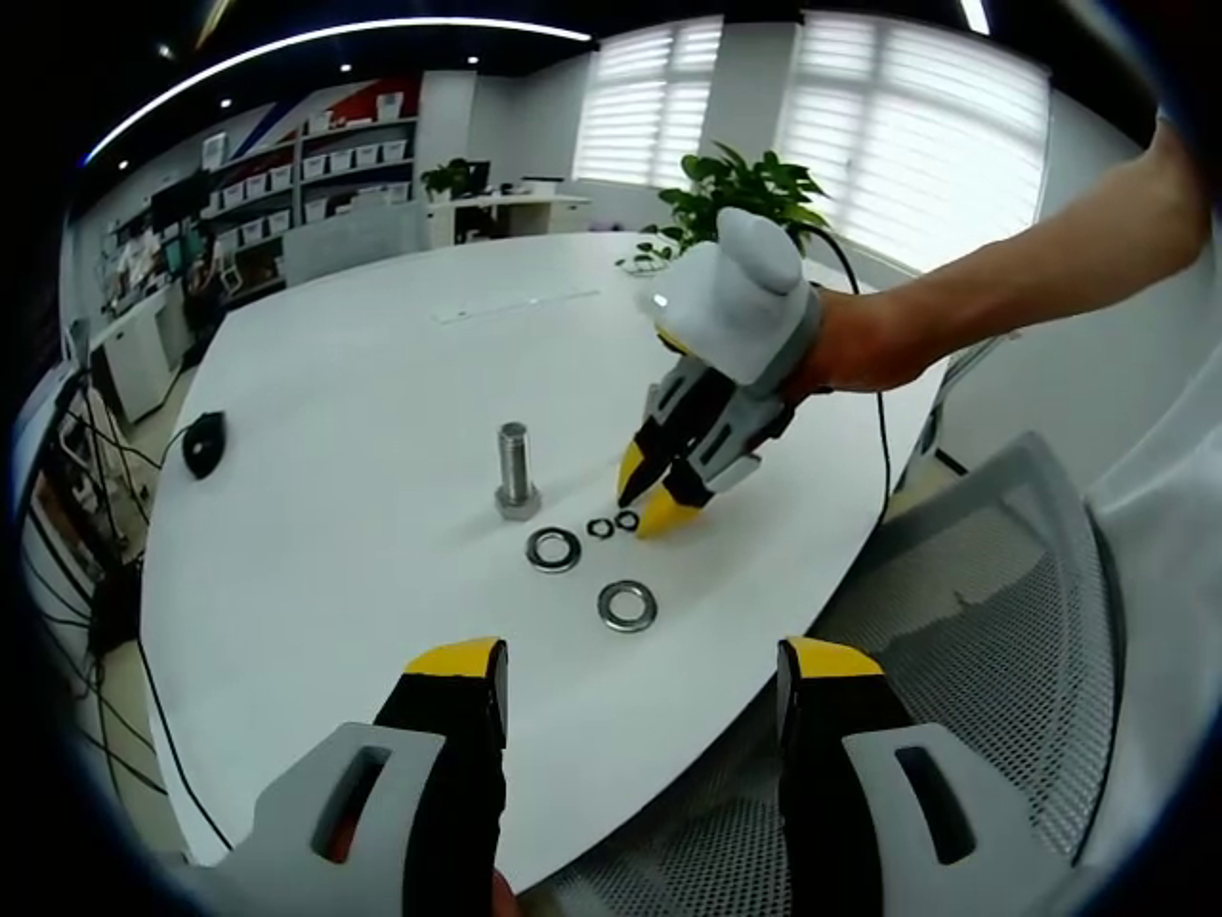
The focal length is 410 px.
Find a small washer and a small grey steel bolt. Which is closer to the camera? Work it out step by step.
Small washer: at (625, 625), depth ≈ 22.5 cm
Small grey steel bolt: at (520, 497), depth ≈ 26.9 cm
Comparison: 22.5 < 26.9
Answer: small washer
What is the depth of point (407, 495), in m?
0.27
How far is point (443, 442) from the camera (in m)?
0.33
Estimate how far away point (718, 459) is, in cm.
22.7
